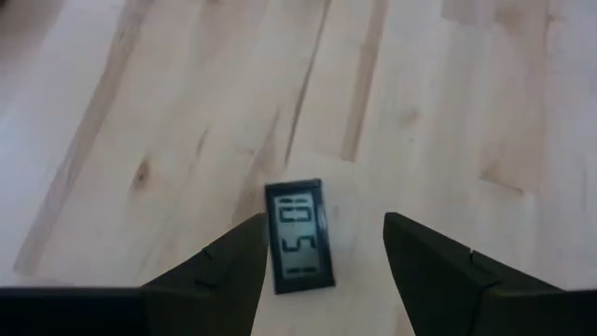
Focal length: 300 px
depth of the spot at (254, 242)
Answer in cm. Format: JSON

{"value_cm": 8.3}

Distance of the grey number display located at (300, 236) from the lens (cm)? Format: JSON

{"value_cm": 17.0}

I want the depth gap: how far behind the spot at (339, 314) is the spot at (539, 128) (cm)? Format: JSON

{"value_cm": 4.3}

What's the range from the camera to the spot at (371, 232) (cm)? Format: JSON

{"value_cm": 18.9}

Guess how far the spot at (546, 271) is from the lens. Answer in cm. Format: JSON

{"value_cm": 19.5}

